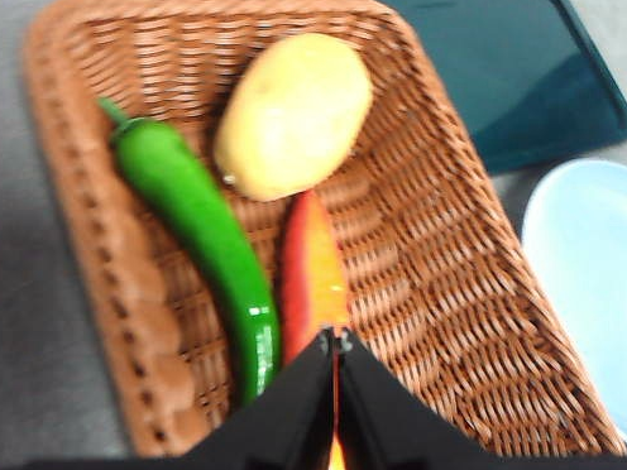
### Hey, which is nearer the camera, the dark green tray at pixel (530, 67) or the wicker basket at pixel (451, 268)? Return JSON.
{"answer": "wicker basket"}

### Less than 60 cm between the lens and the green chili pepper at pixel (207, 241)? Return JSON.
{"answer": true}

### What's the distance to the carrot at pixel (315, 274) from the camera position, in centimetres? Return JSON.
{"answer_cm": 26.1}

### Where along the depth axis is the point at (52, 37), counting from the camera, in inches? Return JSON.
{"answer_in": 9.0}

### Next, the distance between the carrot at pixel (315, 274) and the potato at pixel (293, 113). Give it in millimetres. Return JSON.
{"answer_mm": 73}

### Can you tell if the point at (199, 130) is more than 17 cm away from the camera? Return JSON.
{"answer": true}

